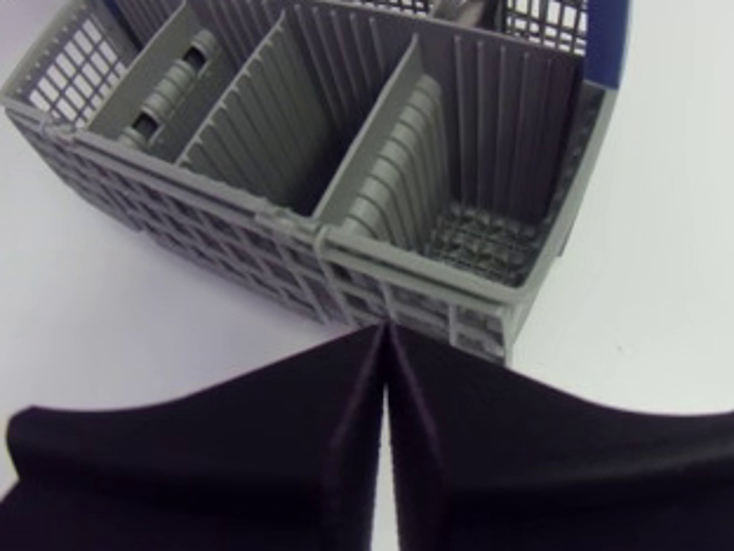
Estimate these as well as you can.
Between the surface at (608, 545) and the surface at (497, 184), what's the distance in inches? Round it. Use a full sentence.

The 3D distance between the surface at (608, 545) and the surface at (497, 184) comes to 7 inches.

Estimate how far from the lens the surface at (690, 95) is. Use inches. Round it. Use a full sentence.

The camera depth at the surface at (690, 95) is 10 inches.

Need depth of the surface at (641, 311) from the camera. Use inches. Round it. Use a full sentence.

From the viewpoint of this photo, the surface at (641, 311) is 9 inches away.

